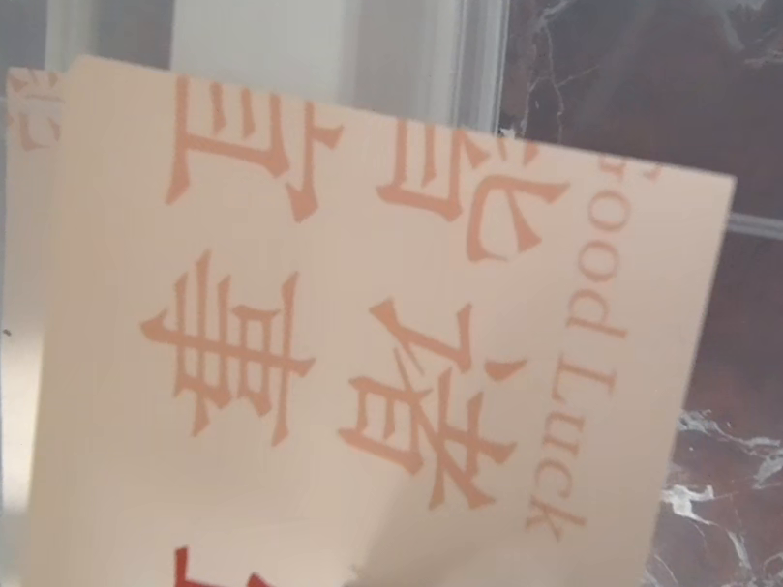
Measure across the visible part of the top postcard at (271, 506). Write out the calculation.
Real span ≈ 9.0 cm
Edges: (31, 462), (643, 574)
Span in pixels = √((643 - 31)² + (574 - 462)²) = 622 px
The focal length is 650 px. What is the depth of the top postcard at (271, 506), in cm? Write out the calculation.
Distance from the camera = focal length · real span / span in pixels = 650 · 9.0 / 622 = 9.4 cm
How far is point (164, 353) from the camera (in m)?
0.09
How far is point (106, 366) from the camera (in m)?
0.10
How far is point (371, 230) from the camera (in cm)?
8.5
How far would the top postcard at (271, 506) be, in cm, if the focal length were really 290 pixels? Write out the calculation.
Distance from the camera = focal length · real span / span in pixels = 290 · 9.0 / 622 = 4.2 cm
